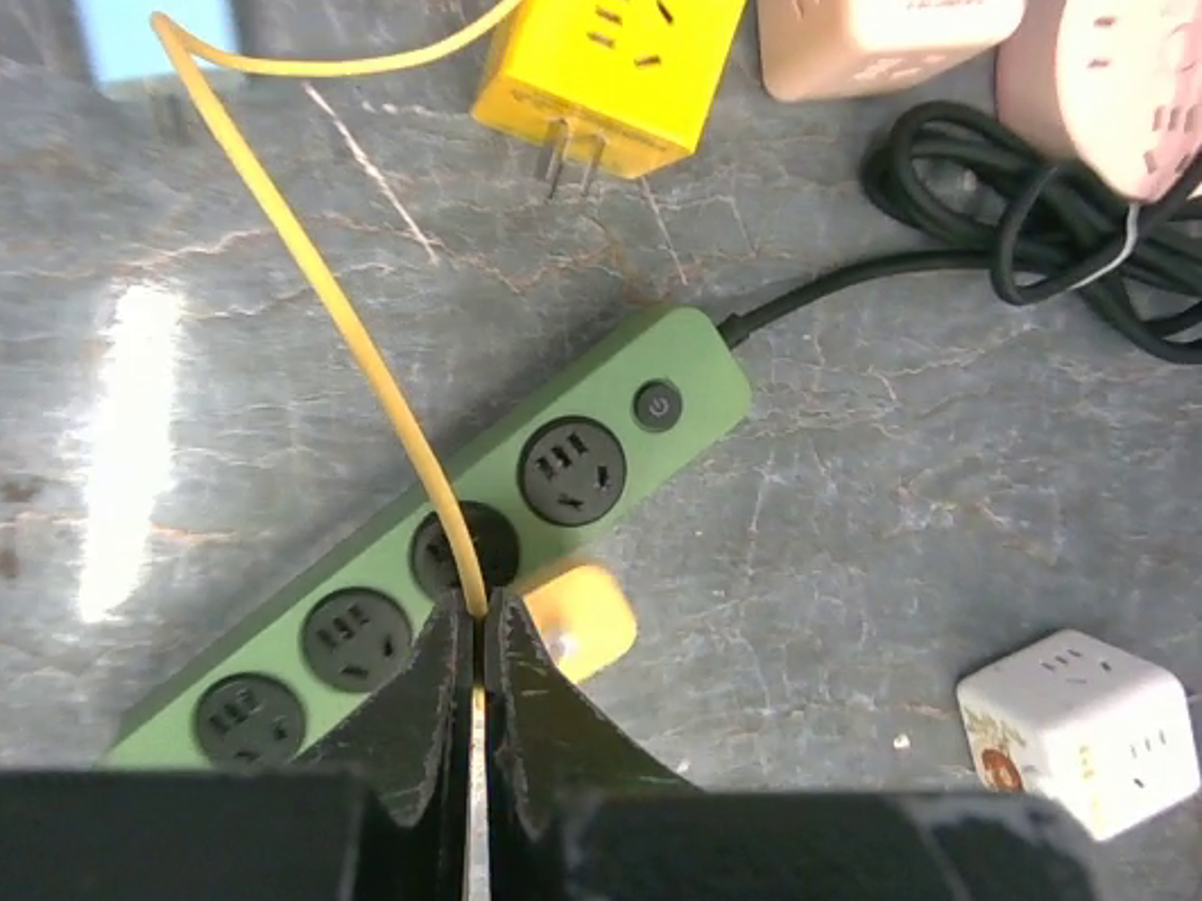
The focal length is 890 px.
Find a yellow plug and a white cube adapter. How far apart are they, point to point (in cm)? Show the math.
Yellow plug: pixel (605, 62), depth: about 23.8 cm
White cube adapter: pixel (847, 26), depth: about 25.1 cm
Gap across the image: about 7.3 cm
Depth gap = 25.1 - 23.8 = 1.3 cm
Straight-line distance = sqrt(gap across the image^2 + depth gap^2) = sqrt(7.3^2 + 1.3^2) = 7.4 cm
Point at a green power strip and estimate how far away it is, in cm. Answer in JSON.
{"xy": [662, 390], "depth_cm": 29.0}
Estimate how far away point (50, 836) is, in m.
0.033
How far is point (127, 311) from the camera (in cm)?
28.5
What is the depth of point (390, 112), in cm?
28.7
